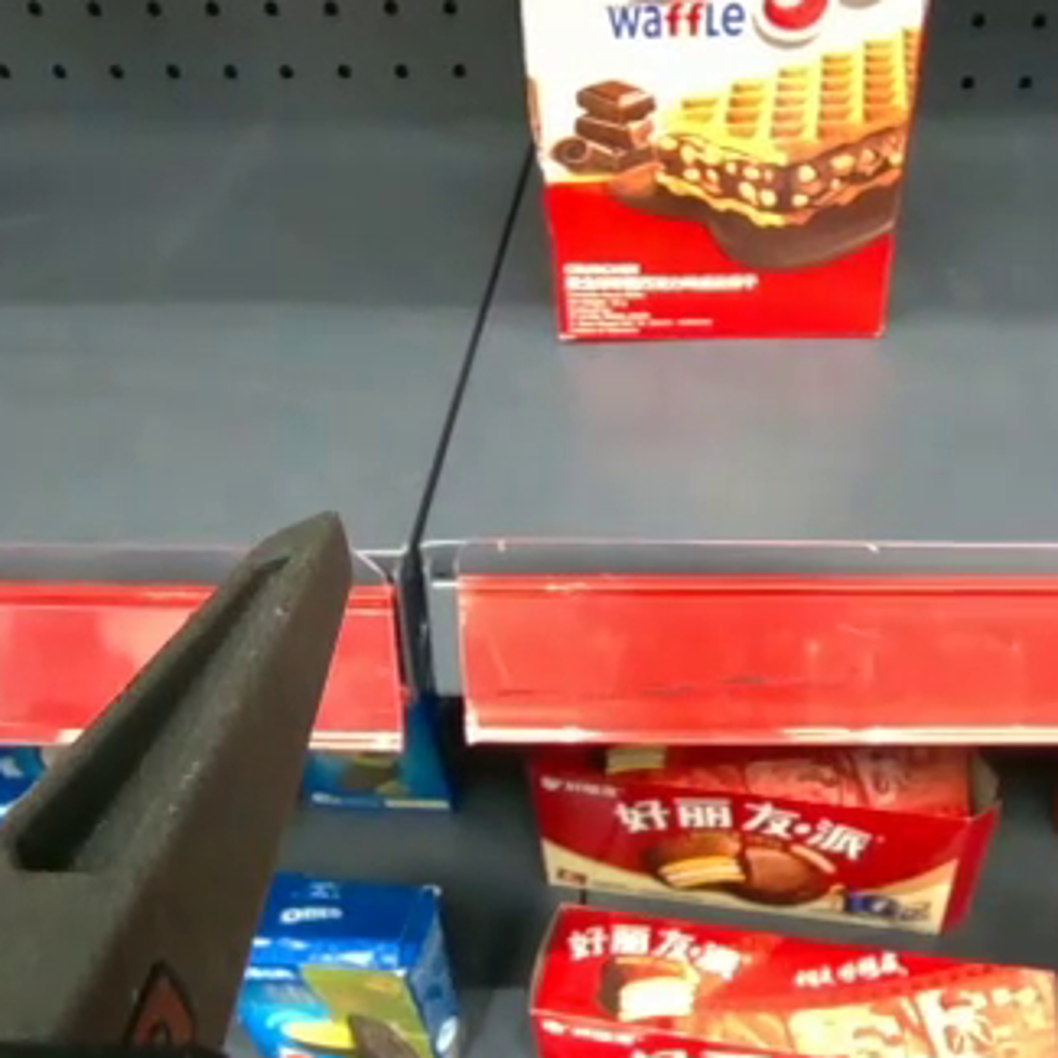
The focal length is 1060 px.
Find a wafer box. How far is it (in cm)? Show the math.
Location: (717, 109)
Endpoints: (542, 169), (903, 169)
Size in pixels = 903 - 542 = 361 px
Physical size ≈ 10.2 cm
Depth = focal length * physical size / size in pixels = 1060 * 10.2 / 361 = 30.0 cm
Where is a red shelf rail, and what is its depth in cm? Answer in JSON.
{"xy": [646, 655], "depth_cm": 26.4}
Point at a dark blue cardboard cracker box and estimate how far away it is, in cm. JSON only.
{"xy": [349, 1010], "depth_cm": 51.8}
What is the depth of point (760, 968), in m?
0.507
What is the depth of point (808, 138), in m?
0.293
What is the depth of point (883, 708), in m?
0.269
